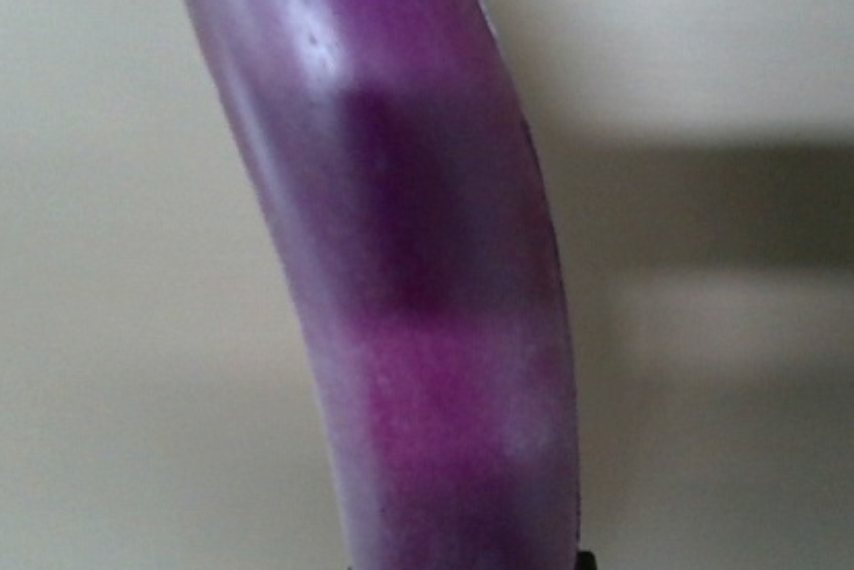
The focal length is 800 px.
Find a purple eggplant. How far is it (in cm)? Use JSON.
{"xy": [367, 95], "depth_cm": 8.3}
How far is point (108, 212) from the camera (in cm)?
19.9
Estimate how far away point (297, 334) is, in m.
0.201
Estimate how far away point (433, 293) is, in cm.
9.2
